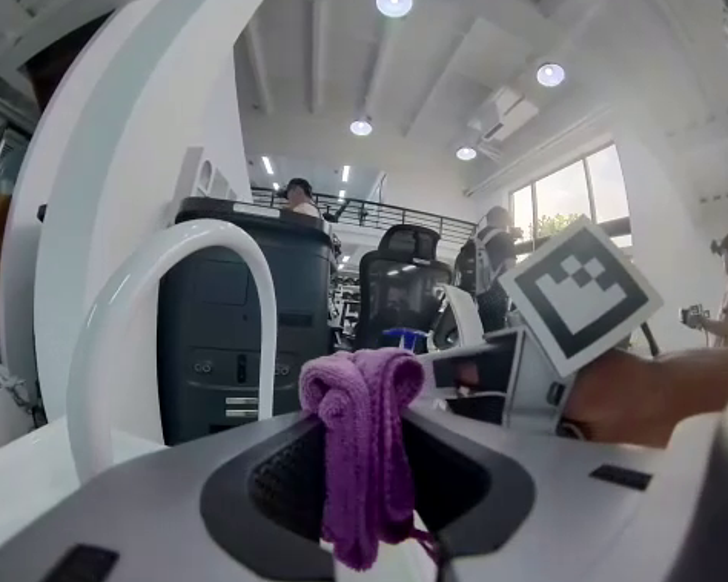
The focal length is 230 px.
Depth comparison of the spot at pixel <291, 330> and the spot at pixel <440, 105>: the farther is the spot at pixel <440, 105>.
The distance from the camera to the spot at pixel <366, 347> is 42 inches.
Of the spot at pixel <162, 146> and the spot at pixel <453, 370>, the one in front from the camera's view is the spot at pixel <453, 370>.
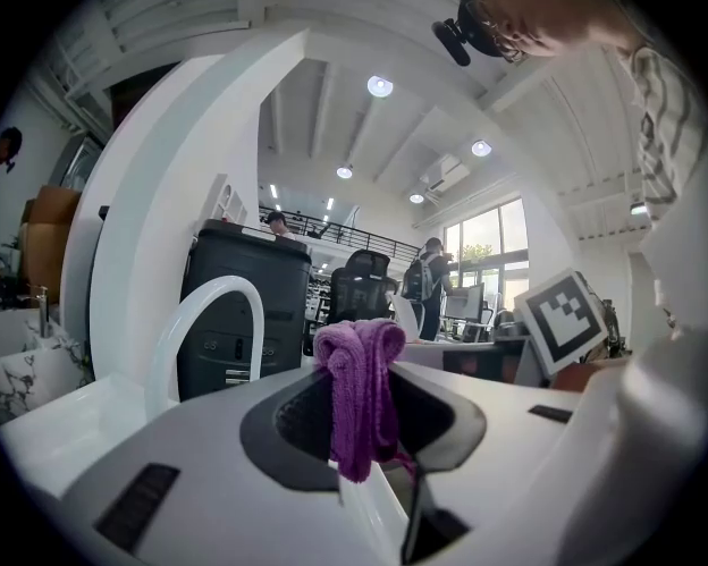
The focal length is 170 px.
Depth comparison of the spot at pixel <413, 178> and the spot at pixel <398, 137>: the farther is the spot at pixel <413, 178>.
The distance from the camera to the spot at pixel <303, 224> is 228 inches.
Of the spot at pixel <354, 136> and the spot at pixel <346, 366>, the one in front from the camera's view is the spot at pixel <346, 366>.
